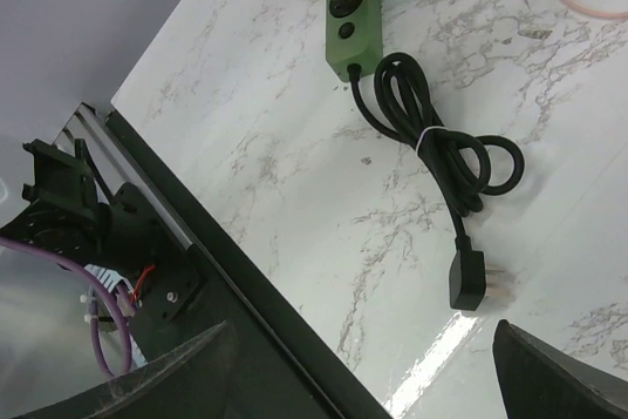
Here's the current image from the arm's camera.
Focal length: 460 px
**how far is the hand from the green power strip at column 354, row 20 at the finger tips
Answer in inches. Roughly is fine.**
approximately 14in

